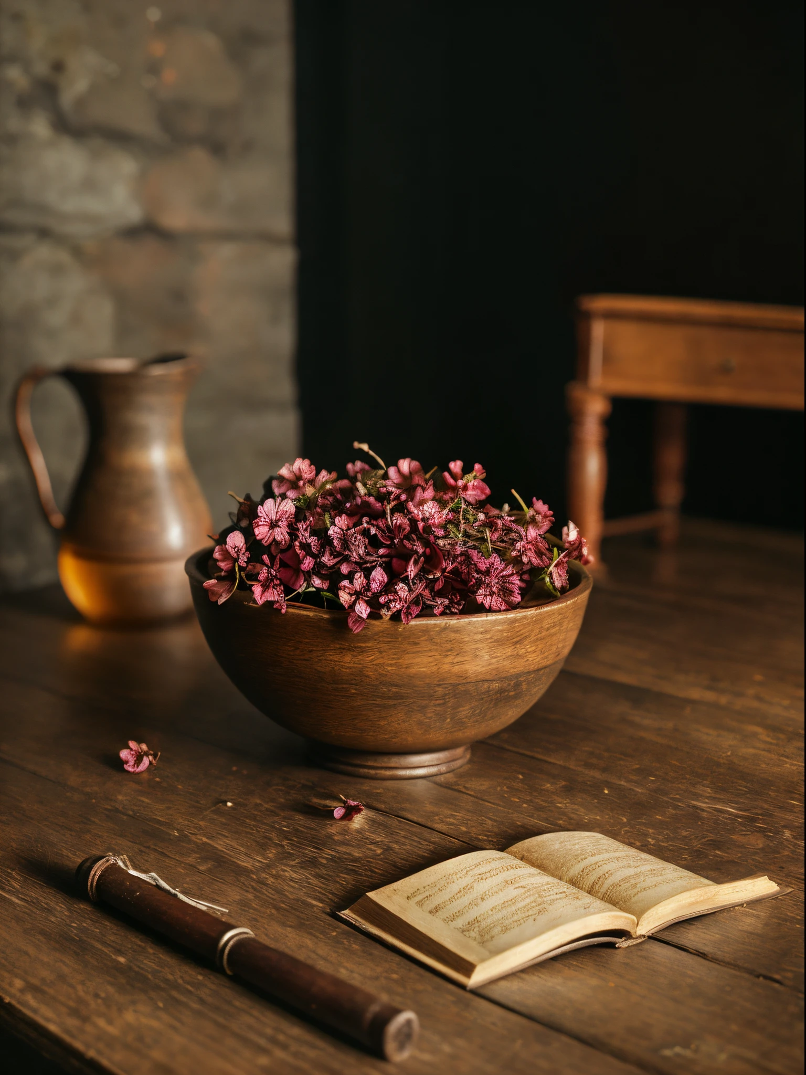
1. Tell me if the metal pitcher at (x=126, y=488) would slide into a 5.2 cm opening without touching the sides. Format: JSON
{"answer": false}
